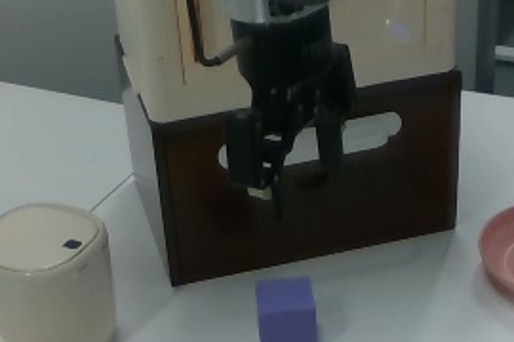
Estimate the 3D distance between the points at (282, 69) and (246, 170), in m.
0.083
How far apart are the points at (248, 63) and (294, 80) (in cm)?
3.7
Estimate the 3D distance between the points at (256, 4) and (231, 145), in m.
0.111
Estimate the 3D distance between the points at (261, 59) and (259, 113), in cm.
4.1
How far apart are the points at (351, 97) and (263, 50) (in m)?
0.136
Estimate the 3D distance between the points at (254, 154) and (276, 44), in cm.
8.4
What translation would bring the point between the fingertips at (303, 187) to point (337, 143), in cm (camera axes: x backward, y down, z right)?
-1.1, -3.7, 2.9
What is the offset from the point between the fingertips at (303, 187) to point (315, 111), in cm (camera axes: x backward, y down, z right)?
3.3, -6.0, 0.7
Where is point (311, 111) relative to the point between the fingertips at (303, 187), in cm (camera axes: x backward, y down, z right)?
3.8, -6.0, 0.3
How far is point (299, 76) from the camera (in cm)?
86.3
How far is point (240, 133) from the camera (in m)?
0.867
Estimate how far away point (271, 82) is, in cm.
86.7
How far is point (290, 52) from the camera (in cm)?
85.2
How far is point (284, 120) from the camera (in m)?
0.893
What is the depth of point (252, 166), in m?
0.873
